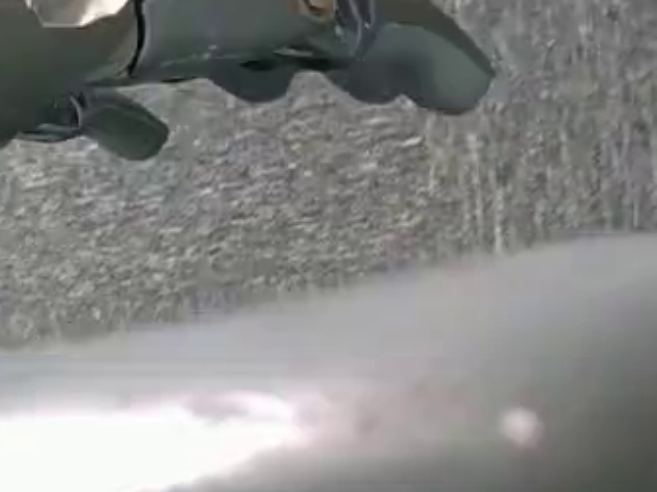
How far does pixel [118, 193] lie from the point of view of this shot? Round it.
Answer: 27 inches
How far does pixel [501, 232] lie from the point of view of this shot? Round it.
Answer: 22 inches
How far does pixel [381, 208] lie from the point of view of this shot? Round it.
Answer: 23 inches
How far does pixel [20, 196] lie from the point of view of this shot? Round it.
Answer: 28 inches
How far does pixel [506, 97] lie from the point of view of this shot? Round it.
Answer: 22 inches
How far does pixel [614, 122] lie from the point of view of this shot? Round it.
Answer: 21 inches
